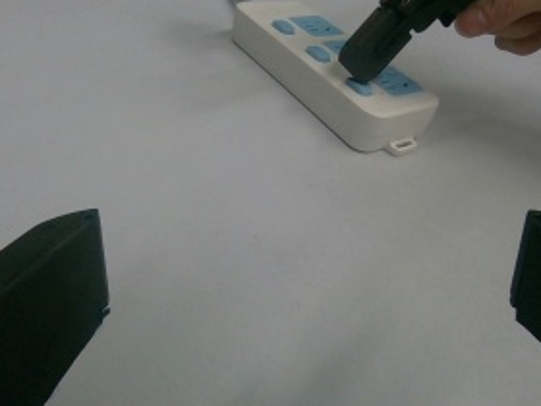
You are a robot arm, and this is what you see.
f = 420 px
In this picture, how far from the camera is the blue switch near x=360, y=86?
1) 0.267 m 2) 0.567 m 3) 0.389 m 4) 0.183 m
1) 0.267 m
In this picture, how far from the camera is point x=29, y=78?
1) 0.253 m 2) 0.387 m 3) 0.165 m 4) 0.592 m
1) 0.253 m
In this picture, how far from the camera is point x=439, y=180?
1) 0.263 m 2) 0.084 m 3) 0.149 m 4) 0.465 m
1) 0.263 m
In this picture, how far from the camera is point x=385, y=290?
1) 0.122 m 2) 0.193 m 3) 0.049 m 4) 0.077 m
2) 0.193 m
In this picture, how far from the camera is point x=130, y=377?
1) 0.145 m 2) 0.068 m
1) 0.145 m
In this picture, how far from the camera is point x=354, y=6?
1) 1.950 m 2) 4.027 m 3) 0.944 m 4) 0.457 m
4) 0.457 m
